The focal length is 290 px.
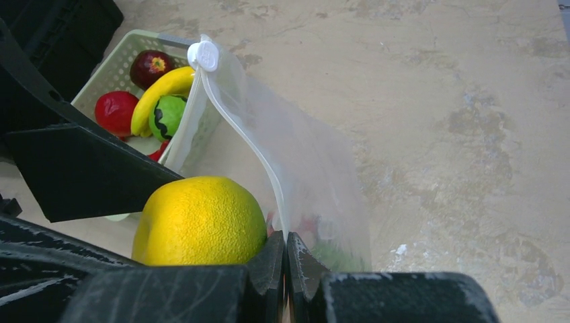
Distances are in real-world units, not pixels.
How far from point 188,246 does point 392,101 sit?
1.408 ft

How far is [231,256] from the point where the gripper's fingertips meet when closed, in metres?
0.04

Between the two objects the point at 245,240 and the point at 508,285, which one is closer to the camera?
the point at 245,240

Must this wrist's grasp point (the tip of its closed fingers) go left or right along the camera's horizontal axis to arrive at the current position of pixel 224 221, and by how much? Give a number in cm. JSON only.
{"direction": "left", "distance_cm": 2.4}

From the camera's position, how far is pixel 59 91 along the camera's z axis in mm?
521

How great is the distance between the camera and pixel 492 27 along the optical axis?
1.614 ft

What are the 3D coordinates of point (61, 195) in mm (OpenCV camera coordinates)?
(-120, 16, 151)

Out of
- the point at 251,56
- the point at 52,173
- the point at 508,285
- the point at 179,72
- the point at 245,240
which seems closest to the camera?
the point at 245,240

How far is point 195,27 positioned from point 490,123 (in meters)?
0.58

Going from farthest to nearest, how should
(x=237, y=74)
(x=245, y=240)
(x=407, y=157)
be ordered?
(x=407, y=157), (x=237, y=74), (x=245, y=240)

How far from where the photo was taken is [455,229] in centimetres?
37.5

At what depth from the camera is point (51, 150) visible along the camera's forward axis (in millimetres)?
140

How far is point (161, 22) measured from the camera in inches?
24.96

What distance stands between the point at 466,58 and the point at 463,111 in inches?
4.09

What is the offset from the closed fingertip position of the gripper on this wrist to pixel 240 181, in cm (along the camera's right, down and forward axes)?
(-7.4, -1.1, 30.4)

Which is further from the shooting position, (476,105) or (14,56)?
(476,105)

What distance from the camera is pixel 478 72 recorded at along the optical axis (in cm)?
46.2

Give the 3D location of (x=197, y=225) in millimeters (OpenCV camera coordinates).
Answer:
(-36, 23, 114)

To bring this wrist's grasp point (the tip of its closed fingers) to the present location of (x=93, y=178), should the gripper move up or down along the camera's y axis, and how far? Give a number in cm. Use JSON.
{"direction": "up", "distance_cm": 2.9}

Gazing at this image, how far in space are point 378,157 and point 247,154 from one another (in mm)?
201

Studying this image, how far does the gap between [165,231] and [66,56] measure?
0.59 m

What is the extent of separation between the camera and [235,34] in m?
0.58

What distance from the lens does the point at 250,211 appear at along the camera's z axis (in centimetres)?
13.0

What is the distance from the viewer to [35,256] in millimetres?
86

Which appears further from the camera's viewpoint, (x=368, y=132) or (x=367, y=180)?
(x=368, y=132)

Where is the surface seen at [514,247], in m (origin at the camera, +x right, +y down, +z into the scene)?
(0.277, 0.102, 0.355)

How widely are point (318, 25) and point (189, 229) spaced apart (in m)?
0.54
